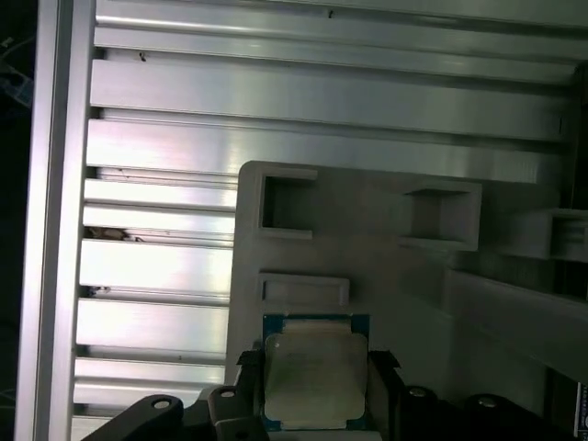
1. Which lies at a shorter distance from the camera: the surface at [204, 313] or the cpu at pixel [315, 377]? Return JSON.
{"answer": "cpu at pixel [315, 377]"}
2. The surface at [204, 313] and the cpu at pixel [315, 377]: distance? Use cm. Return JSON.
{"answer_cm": 12.0}
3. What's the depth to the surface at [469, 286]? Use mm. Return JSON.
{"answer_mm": 213}
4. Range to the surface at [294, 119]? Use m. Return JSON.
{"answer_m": 0.241}
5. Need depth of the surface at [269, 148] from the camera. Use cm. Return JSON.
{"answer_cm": 24.1}
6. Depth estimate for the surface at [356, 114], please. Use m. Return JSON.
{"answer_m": 0.243}
